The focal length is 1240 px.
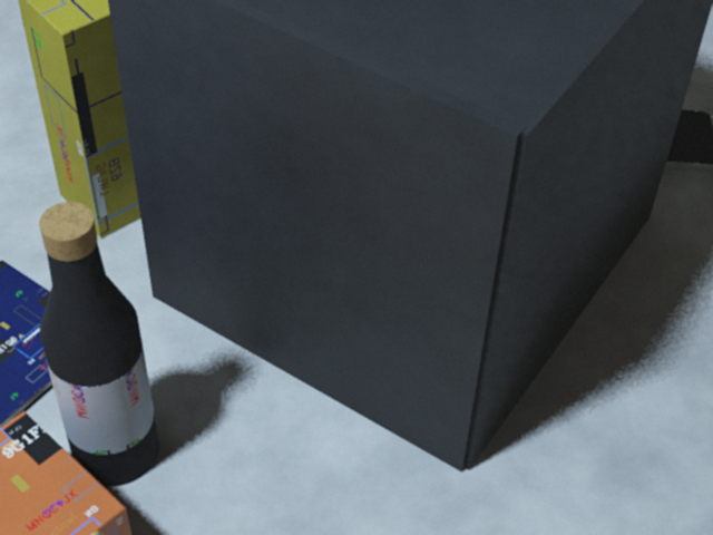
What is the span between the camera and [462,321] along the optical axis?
748 mm

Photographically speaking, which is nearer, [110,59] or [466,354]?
[466,354]

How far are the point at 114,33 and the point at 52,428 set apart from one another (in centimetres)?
28.7

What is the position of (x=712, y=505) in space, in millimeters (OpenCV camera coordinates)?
(243, 163, 846)

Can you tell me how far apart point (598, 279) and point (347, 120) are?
33.9cm

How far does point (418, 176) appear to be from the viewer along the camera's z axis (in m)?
0.69

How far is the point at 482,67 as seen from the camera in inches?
25.97

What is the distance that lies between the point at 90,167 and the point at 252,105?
0.25 m

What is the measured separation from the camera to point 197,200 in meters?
0.83

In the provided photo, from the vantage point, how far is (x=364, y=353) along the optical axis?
2.736ft

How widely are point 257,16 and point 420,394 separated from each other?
0.925ft

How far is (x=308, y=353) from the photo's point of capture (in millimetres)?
877

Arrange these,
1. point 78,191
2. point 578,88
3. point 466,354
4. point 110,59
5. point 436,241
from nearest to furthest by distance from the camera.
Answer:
1. point 578,88
2. point 436,241
3. point 466,354
4. point 110,59
5. point 78,191

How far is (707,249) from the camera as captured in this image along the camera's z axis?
1.00m

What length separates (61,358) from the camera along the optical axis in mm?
741

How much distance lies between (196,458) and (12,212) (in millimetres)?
289

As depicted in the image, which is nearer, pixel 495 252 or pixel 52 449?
pixel 495 252

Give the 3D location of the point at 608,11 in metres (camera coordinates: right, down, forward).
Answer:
(0.142, -0.144, 0.695)

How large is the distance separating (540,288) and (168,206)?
10.32 inches

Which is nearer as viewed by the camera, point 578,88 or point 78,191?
point 578,88

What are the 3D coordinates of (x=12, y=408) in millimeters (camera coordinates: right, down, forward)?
(-242, 99, 873)

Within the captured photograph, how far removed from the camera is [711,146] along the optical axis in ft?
3.52

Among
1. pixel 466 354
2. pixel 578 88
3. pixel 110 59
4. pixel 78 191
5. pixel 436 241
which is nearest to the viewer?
pixel 578 88
